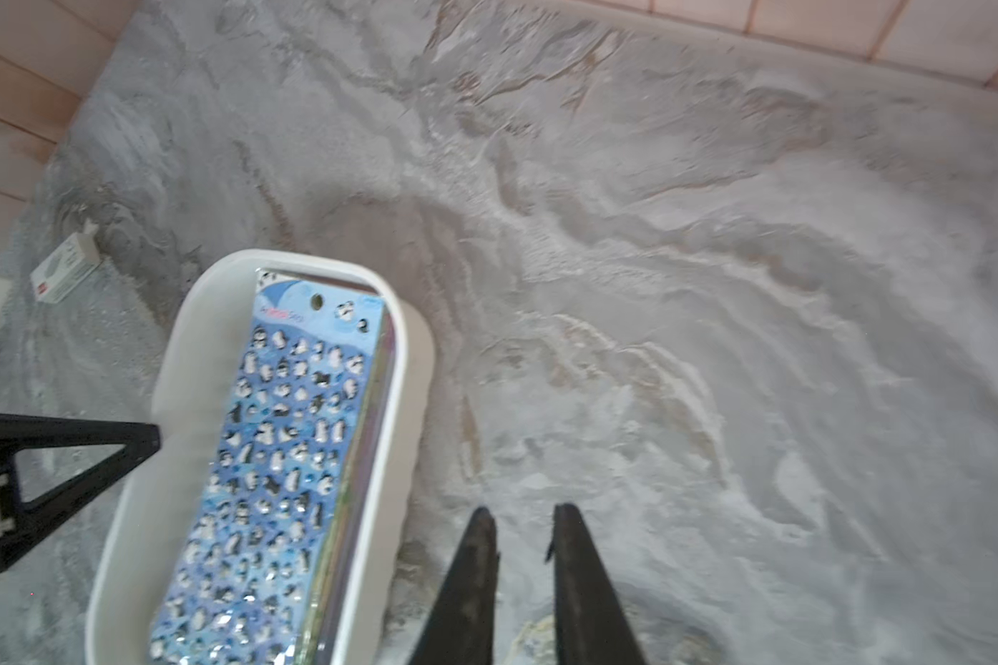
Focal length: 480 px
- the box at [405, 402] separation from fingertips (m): 0.20
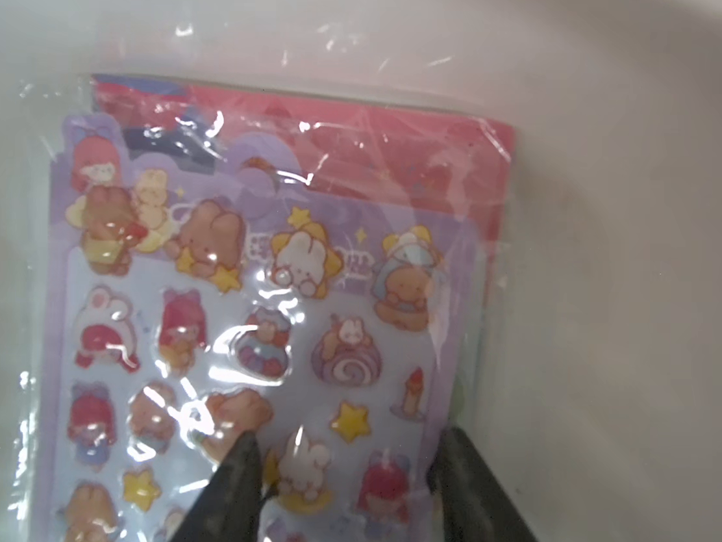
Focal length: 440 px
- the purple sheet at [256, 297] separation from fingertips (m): 0.04
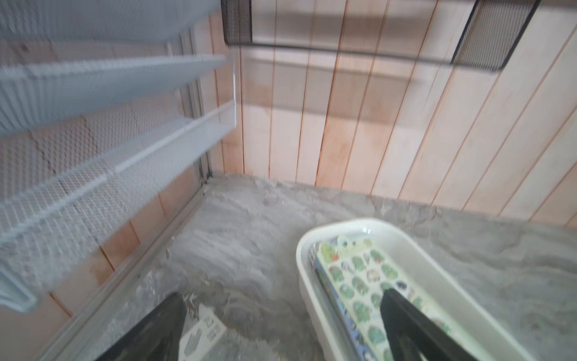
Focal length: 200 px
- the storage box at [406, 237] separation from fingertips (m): 0.24
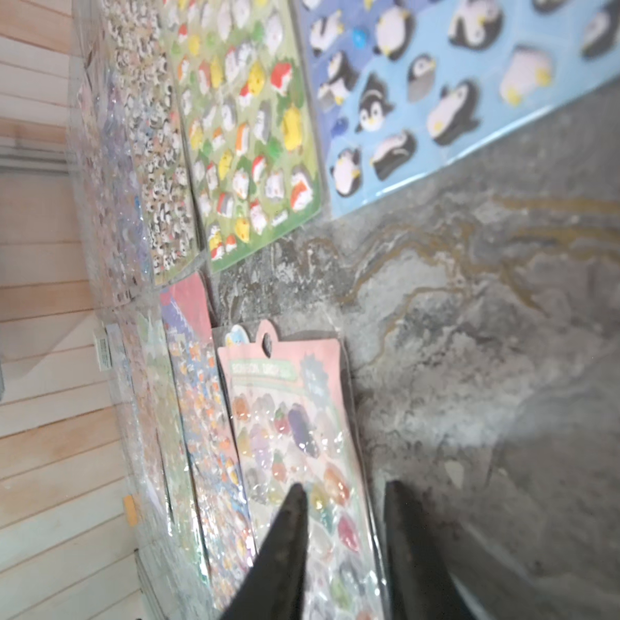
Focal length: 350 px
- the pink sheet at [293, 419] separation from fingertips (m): 0.05
